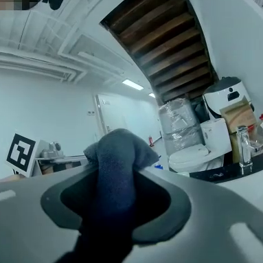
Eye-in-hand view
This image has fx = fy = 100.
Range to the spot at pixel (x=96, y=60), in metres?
1.64 m, roughly.

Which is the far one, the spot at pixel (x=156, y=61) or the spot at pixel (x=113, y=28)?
The spot at pixel (x=156, y=61), it's more distant.

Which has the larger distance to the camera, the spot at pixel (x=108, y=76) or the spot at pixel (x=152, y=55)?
The spot at pixel (x=108, y=76).

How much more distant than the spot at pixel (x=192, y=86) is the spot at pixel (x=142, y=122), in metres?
The gap is 2.04 m.

